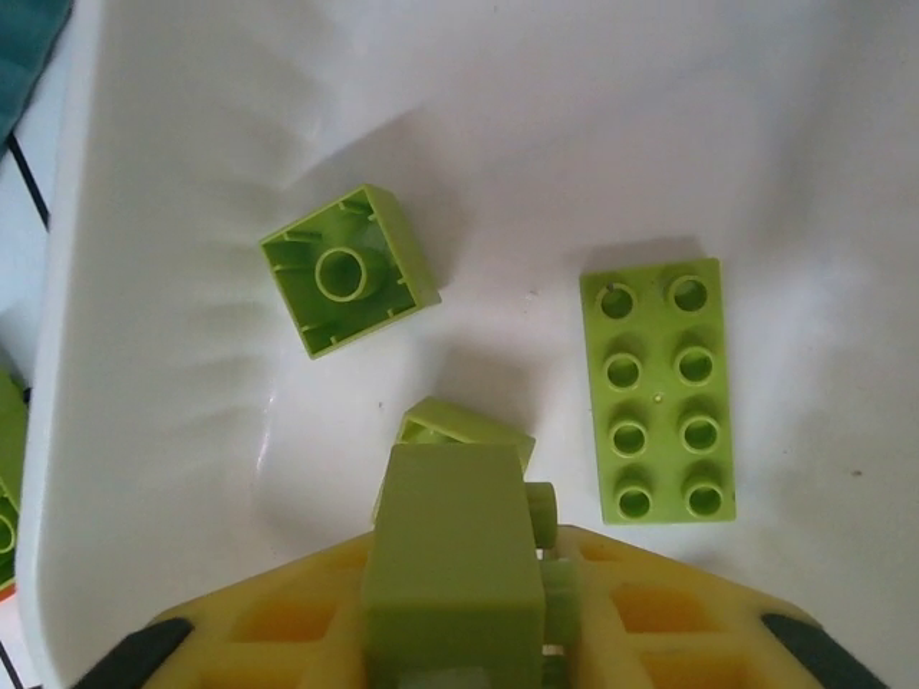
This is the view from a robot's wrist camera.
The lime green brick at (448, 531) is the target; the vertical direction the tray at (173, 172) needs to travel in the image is down.
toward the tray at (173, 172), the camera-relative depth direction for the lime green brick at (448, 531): farther
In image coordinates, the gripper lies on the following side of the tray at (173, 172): right.
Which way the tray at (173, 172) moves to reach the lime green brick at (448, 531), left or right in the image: right.
